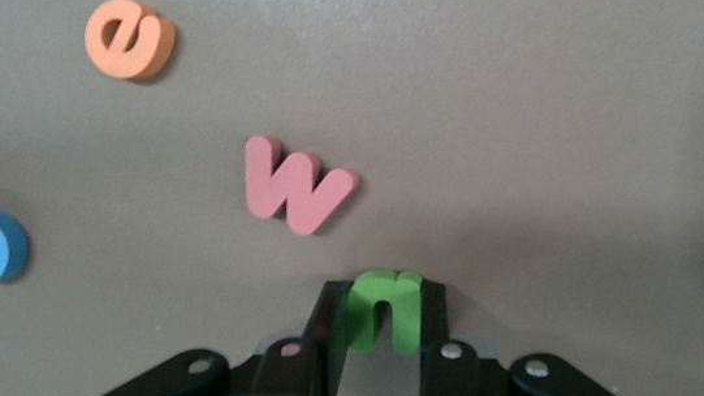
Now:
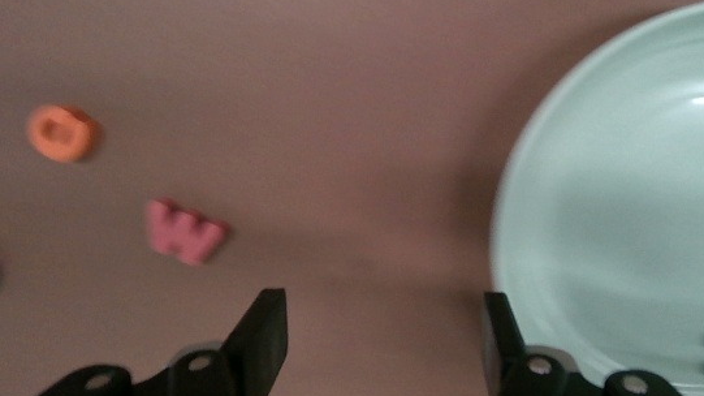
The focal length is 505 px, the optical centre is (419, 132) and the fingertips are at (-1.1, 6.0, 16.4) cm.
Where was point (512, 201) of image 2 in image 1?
out of view
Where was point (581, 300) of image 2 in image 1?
out of view
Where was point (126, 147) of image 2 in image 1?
[214, 61]
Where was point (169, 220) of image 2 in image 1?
[275, 167]
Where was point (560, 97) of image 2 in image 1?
out of view
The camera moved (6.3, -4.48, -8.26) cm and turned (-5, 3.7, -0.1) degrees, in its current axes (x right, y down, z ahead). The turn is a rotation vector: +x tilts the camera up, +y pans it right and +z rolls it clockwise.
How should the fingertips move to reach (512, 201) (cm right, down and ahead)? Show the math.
Same point in image 1: out of view, so can't triangulate
Depth by eye ≈ 21.0 cm
Right of the camera = (x - centre x) * depth / focal length = (512 - 419) * 21.0 / 505 = 3.9 cm
Down from the camera = (y - centre y) * depth / focal length = (201 - 132) * 21.0 / 505 = 2.9 cm
From the fingertips = (right, down, depth) - fingertips = (3.9, 2.9, 21.0) - (-1.1, 6.0, 16.4) = (5.0, -3.1, 4.6) cm
Would closing now pinch that exact spot? no
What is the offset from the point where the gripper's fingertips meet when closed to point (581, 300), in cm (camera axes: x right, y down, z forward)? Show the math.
Same point in image 1: out of view, so can't triangulate
Depth by eye ≈ 23.0 cm
Right of the camera = (x - centre x) * depth / focal length = (581 - 419) * 23.0 / 505 = 7.4 cm
Down from the camera = (y - centre y) * depth / focal length = (300 - 132) * 23.0 / 505 = 7.7 cm
From the fingertips = (right, down, depth) - fingertips = (7.4, 7.7, 23.0) - (-1.1, 6.0, 16.4) = (8.5, 1.7, 6.6) cm
Would closing now pinch that exact spot? no
